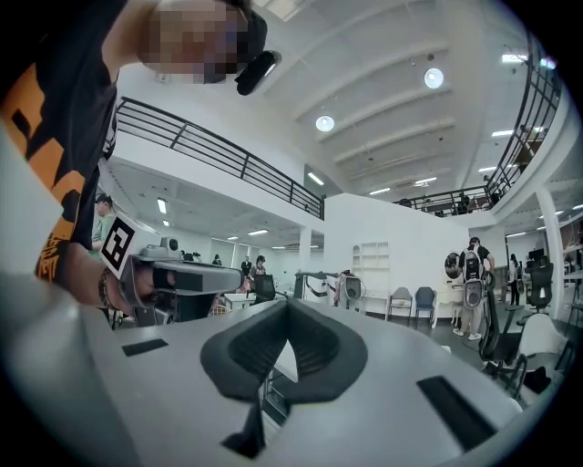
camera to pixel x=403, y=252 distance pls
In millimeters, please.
2831 millimeters

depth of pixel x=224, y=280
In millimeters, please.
135 millimeters

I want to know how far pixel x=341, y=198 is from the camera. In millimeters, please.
4275 millimeters

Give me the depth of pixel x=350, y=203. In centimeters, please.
405.2 centimeters

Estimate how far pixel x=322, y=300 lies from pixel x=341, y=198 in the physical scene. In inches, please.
124.2 inches

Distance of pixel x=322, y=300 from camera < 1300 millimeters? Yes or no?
no

